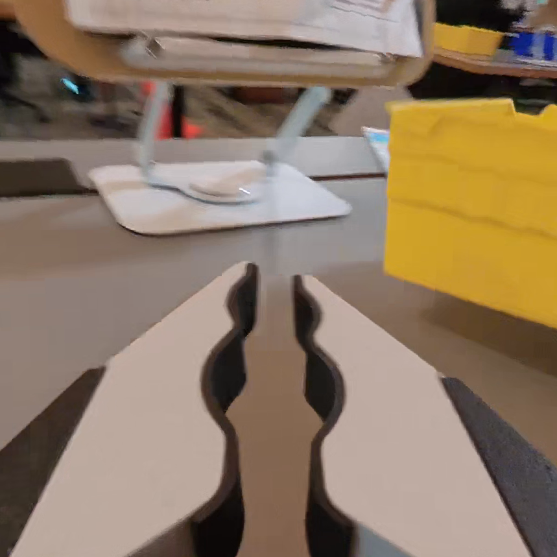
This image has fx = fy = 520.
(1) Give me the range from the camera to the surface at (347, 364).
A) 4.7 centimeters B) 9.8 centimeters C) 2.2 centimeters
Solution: B
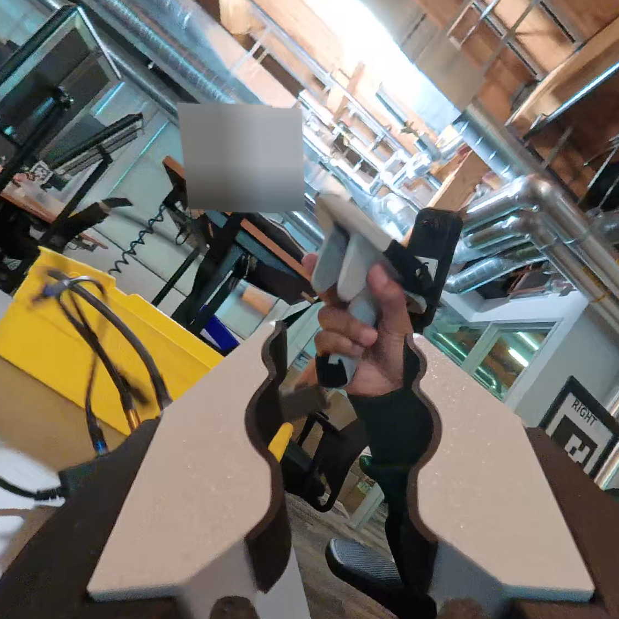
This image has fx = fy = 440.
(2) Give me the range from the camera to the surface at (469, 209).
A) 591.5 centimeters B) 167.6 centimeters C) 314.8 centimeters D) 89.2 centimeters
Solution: C
